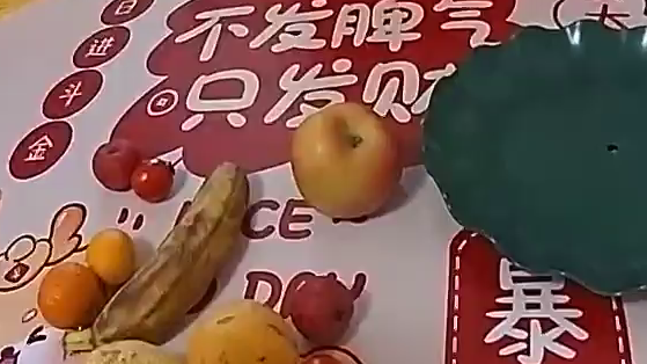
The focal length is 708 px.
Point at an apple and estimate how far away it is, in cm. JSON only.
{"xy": [347, 162], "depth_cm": 38.9}
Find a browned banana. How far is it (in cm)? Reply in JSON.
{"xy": [176, 260], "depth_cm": 37.4}
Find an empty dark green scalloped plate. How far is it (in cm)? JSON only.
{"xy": [607, 155], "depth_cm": 43.4}
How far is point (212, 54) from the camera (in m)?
0.548
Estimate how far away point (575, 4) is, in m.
0.561
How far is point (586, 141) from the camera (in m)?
0.442
